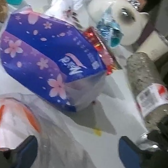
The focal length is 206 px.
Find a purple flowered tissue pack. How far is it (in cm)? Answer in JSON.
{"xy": [46, 54], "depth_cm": 19.7}
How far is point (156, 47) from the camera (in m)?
0.566
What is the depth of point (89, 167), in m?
0.202
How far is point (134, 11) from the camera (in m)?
0.521
